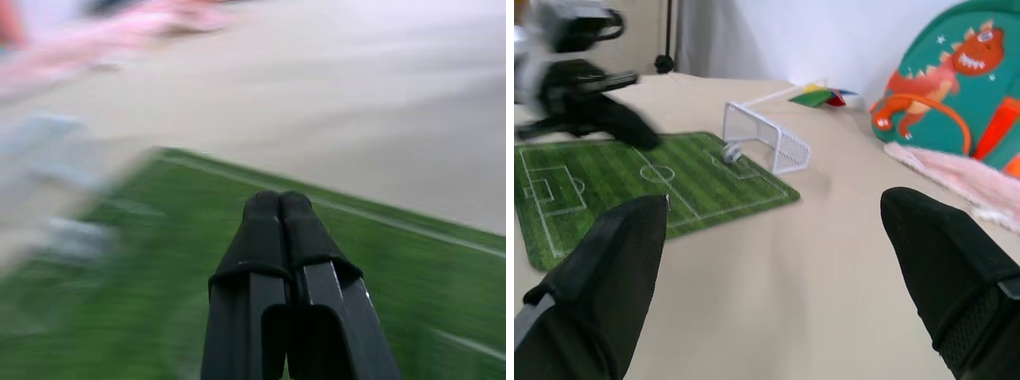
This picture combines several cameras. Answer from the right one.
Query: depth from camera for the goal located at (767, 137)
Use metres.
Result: roughly 0.45 m
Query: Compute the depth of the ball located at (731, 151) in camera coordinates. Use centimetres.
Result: roughly 37 cm
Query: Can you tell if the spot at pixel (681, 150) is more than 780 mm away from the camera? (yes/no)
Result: no
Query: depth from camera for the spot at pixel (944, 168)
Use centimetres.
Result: roughly 44 cm
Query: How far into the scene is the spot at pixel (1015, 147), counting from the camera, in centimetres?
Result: roughly 42 cm
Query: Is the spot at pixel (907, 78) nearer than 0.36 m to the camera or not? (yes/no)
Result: no
